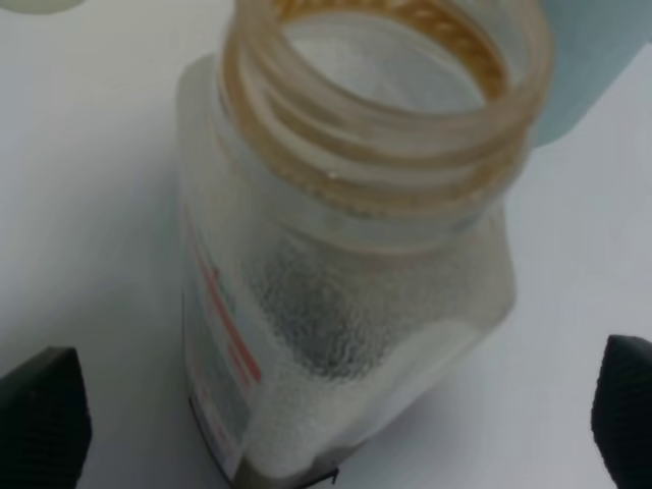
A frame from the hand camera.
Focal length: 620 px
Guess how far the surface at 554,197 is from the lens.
259mm
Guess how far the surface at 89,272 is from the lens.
202mm
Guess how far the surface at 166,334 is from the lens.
197mm
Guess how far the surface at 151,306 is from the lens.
200mm
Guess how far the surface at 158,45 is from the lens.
261mm
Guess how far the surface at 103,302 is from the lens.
198mm
